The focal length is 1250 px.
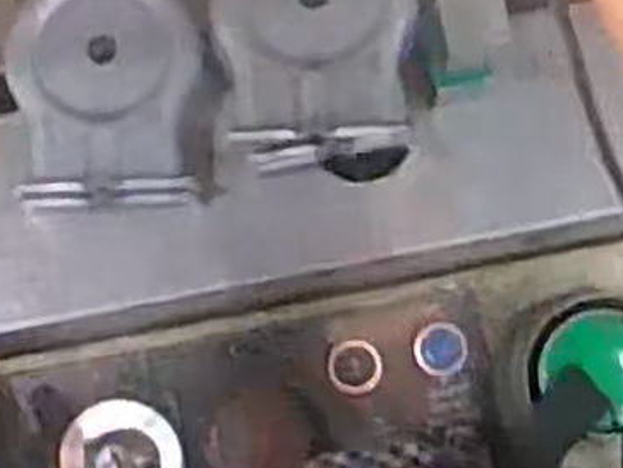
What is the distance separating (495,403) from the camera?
70.0cm

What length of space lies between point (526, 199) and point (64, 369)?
0.900 feet

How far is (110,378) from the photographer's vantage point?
70.9 cm

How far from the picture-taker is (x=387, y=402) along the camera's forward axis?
0.704 m

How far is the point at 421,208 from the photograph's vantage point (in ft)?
2.218

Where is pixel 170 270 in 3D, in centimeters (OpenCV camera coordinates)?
(-7.9, 2.0, 70.0)

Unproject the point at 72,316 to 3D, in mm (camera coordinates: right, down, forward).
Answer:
(-133, 46, 693)

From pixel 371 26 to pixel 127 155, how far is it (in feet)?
0.445

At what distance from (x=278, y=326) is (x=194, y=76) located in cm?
15.4

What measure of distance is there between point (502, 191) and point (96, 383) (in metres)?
0.252

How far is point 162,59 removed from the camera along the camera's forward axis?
640 millimetres

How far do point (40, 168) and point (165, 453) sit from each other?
0.184 m

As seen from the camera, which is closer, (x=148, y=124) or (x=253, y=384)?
(x=148, y=124)

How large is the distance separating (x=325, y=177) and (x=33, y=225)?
162 mm

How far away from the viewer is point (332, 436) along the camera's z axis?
0.705 metres

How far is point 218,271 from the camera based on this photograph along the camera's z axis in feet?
2.301

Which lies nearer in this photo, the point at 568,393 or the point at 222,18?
the point at 222,18

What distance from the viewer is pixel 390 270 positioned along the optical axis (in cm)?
69.0

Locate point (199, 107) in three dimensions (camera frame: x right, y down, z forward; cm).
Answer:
(-5.7, -6.5, 64.4)

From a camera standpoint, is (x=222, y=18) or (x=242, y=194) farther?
(x=242, y=194)

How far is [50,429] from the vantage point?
2.308ft
